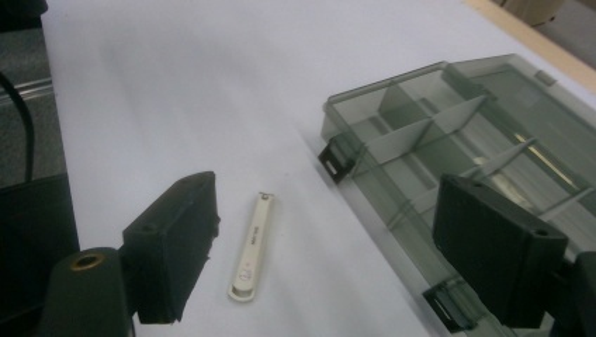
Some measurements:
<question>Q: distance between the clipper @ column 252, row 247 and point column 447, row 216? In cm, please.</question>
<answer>12.6 centimetres</answer>
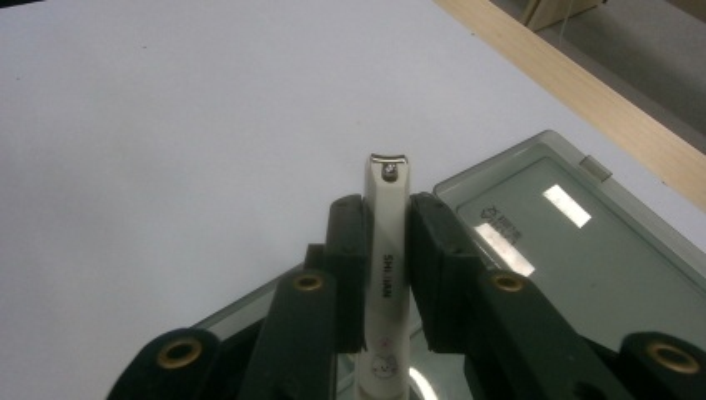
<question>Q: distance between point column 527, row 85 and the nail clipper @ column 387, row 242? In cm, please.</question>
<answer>27.7 centimetres</answer>
